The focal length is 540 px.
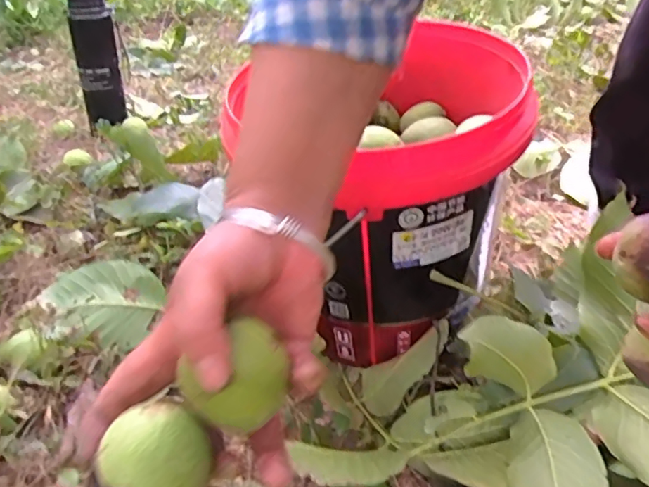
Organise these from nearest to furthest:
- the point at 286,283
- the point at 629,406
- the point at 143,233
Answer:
the point at 286,283 → the point at 629,406 → the point at 143,233

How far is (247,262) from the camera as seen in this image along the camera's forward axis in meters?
0.25

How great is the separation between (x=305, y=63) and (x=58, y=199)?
2.121ft

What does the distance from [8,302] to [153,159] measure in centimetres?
27.5

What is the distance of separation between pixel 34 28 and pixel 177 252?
2.19 m

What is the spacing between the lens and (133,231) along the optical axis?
0.68 m

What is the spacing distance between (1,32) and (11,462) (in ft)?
7.63

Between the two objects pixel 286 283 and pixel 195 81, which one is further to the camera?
pixel 195 81

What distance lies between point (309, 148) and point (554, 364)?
10.83 inches

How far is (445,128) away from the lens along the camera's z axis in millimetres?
520

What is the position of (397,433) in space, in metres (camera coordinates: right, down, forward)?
(0.065, 0.169, 0.484)

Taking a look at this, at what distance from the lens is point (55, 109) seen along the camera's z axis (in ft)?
4.43

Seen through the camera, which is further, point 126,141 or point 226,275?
point 126,141

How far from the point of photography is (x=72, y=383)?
52.4 cm

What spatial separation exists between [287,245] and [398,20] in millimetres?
135

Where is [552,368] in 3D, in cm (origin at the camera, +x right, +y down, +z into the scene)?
(17.4, 9.6, 42.5)

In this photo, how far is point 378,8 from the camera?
28.1 cm

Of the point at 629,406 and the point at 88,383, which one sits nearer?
the point at 629,406

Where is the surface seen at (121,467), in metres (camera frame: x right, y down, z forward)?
(-0.079, 0.087, 0.205)

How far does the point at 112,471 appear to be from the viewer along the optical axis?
205 mm

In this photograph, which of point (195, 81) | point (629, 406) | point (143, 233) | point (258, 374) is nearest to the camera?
point (258, 374)

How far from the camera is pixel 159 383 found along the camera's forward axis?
253 mm

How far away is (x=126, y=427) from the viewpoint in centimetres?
21.8
